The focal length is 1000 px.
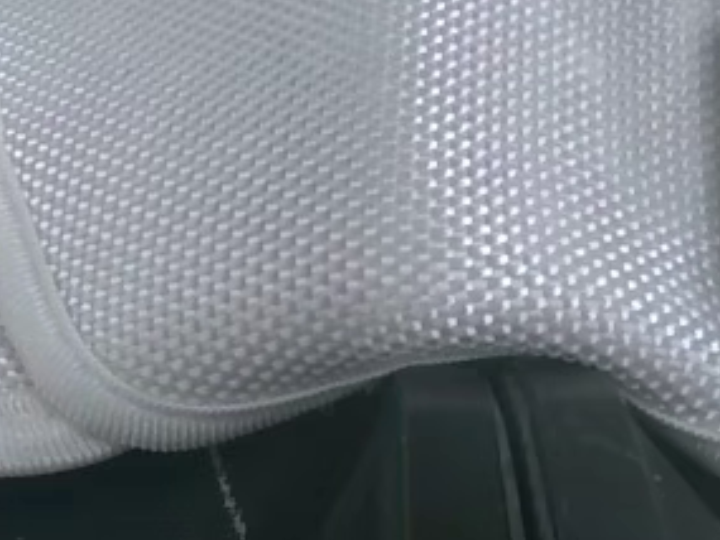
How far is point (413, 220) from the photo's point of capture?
0.086m

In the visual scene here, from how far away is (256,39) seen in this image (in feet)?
0.346

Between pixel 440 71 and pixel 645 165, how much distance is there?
0.021m

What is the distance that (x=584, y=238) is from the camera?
0.086 metres

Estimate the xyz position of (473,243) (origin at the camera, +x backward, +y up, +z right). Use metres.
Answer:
(-0.084, 0.002, 0.010)

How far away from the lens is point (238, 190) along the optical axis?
0.096 m

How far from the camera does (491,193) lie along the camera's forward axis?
0.286 feet

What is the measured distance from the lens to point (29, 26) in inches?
4.68

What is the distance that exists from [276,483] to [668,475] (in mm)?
38

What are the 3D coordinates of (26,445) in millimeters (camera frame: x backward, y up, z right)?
(-98, -17, -33)

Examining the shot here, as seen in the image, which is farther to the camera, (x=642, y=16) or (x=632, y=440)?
(x=642, y=16)

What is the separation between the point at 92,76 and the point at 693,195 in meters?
0.065

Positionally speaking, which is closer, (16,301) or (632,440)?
(632,440)

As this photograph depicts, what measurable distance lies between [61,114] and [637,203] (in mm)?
62

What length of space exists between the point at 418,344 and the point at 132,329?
2.8cm

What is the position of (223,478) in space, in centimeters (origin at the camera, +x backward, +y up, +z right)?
(-9.5, -2.0, -1.3)

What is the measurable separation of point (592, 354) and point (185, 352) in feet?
0.118

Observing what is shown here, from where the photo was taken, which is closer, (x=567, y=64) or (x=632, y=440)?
(x=632, y=440)

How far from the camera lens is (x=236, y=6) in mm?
109

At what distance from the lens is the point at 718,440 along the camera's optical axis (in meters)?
0.086

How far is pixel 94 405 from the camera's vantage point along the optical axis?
9.5cm
